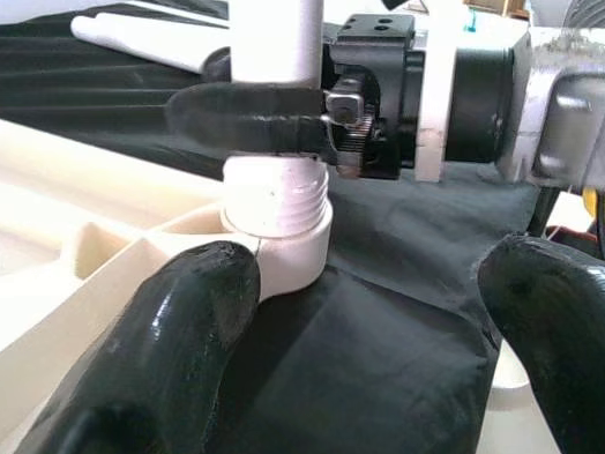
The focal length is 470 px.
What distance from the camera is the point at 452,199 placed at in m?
0.363

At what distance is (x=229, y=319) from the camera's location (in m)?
0.084

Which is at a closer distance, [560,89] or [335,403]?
[560,89]

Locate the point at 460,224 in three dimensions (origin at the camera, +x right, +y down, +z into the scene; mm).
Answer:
(116, -2, 336)

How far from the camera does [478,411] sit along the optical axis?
0.698 ft

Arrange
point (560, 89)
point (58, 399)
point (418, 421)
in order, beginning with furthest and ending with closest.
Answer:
point (418, 421) > point (560, 89) > point (58, 399)

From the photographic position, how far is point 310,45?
0.541 feet

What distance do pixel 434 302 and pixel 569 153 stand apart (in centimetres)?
13.5

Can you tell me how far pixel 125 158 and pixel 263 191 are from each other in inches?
4.20

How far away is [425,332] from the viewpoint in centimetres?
25.2

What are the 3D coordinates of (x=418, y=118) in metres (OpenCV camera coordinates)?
(0.043, -0.040, 0.169)

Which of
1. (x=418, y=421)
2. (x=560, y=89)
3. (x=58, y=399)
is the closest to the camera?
(x=58, y=399)

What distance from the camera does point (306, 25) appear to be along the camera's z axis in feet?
0.531

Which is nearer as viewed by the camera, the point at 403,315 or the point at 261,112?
the point at 261,112

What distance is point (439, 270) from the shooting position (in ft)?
0.968

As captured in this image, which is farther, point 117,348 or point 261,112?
point 261,112

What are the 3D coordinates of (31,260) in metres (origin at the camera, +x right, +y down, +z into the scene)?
(-0.140, 0.017, 0.247)

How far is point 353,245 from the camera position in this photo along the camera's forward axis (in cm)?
31.2

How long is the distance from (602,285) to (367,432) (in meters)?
0.161

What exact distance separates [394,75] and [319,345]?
0.142 m

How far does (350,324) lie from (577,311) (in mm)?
193

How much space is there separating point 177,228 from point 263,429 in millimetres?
100

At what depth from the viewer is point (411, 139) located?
0.574 ft
